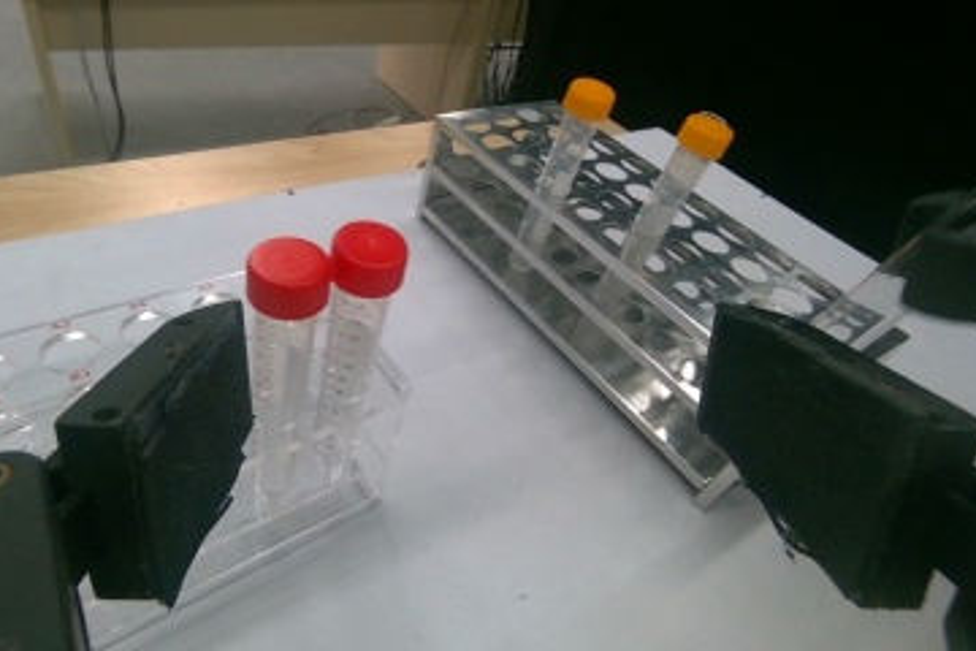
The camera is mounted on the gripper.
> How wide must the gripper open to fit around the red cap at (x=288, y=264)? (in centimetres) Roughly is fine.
The red cap at (x=288, y=264): about 2 cm.
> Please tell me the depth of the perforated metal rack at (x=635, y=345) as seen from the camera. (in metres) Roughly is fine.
Roughly 0.28 m.
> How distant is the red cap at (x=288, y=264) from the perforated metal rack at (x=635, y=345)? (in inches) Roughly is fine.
Close to 7 in.
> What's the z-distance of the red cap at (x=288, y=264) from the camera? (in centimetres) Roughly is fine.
That's 14 cm.
